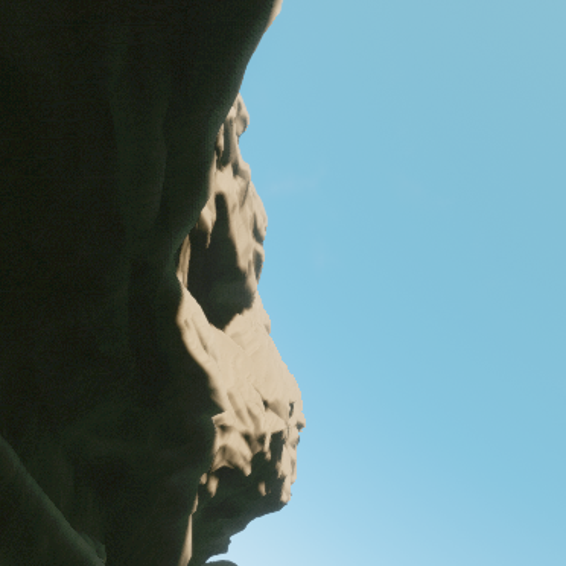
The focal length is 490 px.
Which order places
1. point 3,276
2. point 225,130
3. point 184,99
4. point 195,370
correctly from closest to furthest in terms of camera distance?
1. point 3,276
2. point 184,99
3. point 195,370
4. point 225,130

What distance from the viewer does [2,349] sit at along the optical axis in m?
17.8

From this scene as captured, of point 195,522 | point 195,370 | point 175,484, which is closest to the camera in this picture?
point 195,370

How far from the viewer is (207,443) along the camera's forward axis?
29878 mm

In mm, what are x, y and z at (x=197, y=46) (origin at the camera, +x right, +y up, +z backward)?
(-3318, 8825, -20093)

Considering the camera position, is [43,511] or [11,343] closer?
[43,511]

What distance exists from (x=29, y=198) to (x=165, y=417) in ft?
50.3

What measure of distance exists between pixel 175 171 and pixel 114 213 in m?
5.48

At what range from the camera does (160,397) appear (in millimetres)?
27156

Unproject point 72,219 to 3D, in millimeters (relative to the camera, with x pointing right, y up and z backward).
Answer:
(-8240, 2297, -19456)

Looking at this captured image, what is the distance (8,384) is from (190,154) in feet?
44.0

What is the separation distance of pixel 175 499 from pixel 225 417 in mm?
8702

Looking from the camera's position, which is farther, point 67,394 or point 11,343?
point 67,394

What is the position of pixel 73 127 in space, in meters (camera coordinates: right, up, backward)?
(-7.23, 5.19, -17.64)

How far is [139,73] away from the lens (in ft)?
57.6

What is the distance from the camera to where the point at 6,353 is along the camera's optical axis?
59.8ft

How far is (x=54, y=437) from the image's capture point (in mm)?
21293

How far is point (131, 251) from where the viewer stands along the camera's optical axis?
78.7 feet

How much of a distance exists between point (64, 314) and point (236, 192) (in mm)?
35061

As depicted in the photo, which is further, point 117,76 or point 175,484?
point 175,484

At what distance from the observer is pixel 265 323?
61580 mm

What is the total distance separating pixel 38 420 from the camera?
20101 millimetres

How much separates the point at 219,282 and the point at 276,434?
17.5 meters
